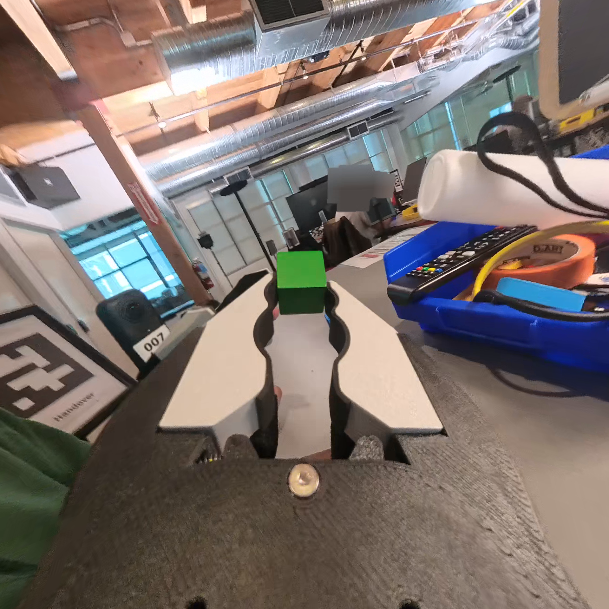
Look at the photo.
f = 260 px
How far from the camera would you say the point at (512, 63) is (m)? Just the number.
4.991

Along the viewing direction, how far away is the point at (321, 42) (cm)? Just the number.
255.3

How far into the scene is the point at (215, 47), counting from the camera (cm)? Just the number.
212.1

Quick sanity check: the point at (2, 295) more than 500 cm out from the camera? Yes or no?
No

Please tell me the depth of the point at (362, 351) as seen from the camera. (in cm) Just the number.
8.6

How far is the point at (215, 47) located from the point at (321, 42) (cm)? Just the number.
111.3

